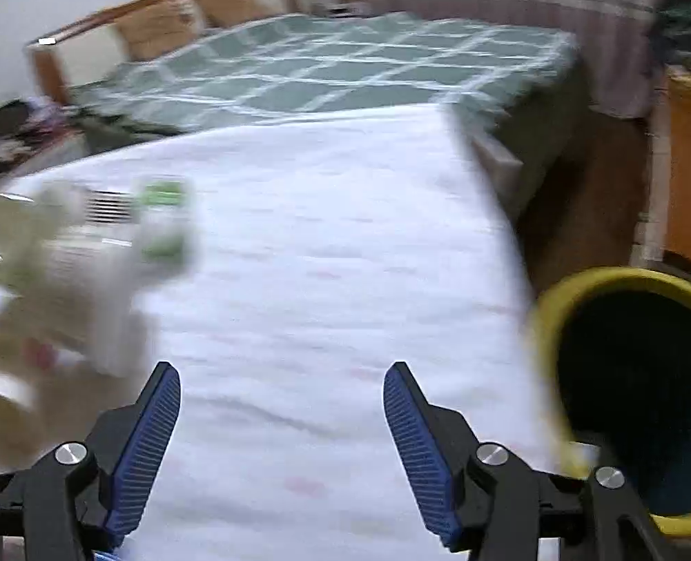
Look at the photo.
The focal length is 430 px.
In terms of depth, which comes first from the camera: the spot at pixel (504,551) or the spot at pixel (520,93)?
the spot at pixel (504,551)
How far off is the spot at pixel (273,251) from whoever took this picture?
31.0 cm
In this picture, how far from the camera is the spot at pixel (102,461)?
6.8 cm
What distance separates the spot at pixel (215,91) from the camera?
139.0 cm
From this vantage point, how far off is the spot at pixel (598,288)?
31.4 cm
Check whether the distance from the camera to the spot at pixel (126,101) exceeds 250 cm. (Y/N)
N
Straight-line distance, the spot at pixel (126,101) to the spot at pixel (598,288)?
186.4 cm
